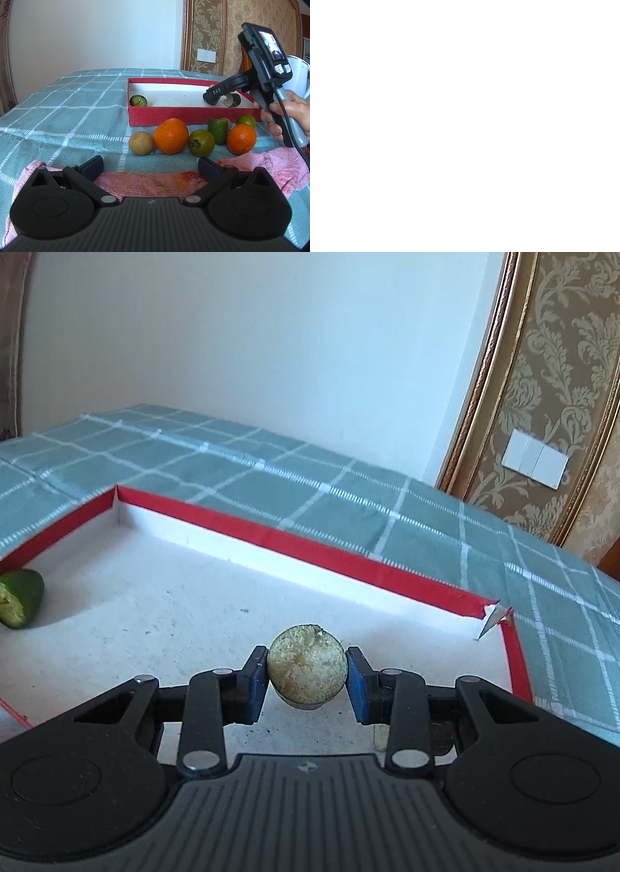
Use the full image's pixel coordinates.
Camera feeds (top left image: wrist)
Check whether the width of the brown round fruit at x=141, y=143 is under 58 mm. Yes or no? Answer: Yes.
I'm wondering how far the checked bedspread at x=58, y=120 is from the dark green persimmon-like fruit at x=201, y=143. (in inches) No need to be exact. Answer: 10 in.
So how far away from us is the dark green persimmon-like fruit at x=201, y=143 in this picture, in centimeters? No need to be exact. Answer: 16 cm.
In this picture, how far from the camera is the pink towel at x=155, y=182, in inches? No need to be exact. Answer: 5 in.
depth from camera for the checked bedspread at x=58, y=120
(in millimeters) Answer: 229 mm.
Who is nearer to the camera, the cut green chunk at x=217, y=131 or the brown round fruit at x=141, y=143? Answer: The brown round fruit.
